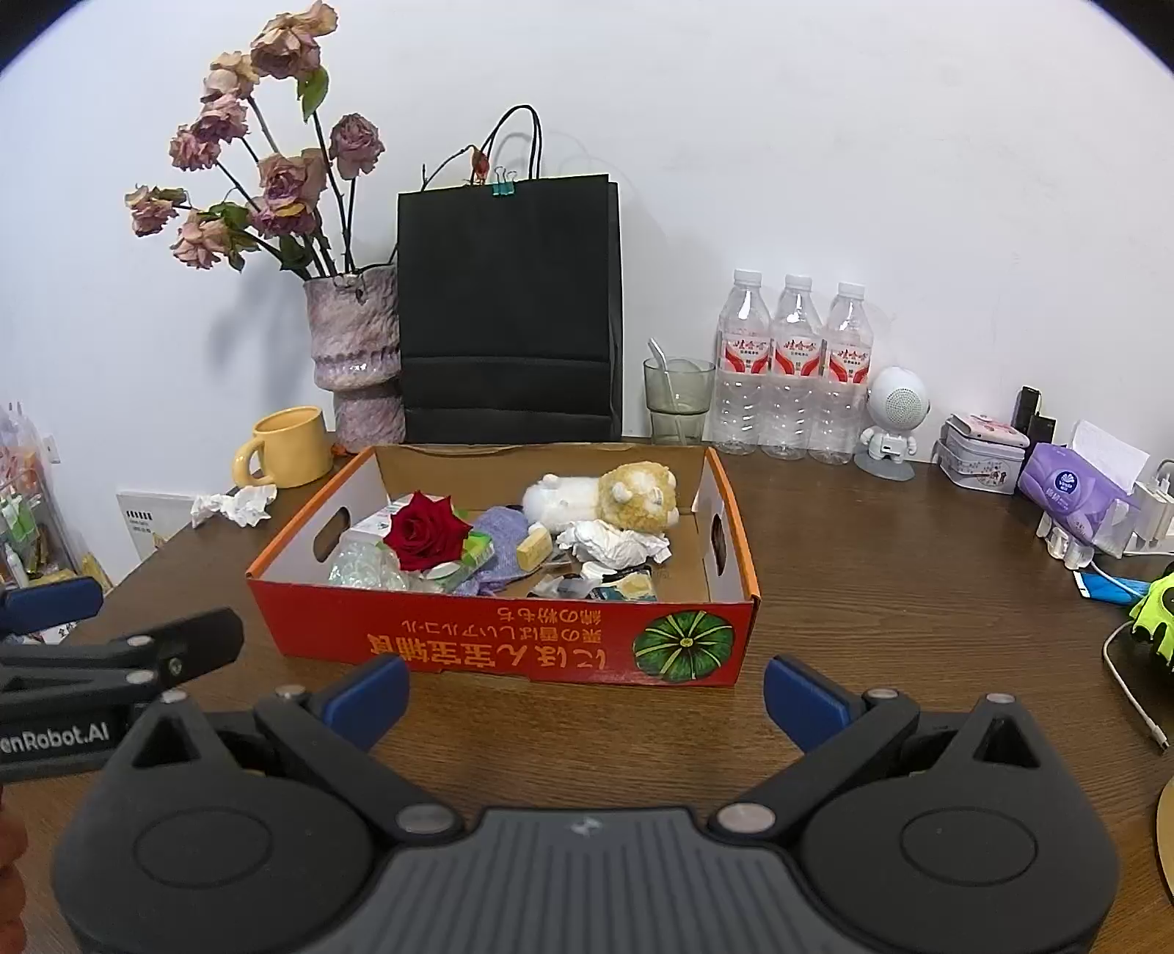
Which way, rightward or leftward in the camera's view, must the tissue pack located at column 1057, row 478 be slid to knock into the plush toy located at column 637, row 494?
leftward

If a scanner bar swept this photo starting at its right side, which would it pass over sooner, the plush toy or the tissue pack?
the tissue pack

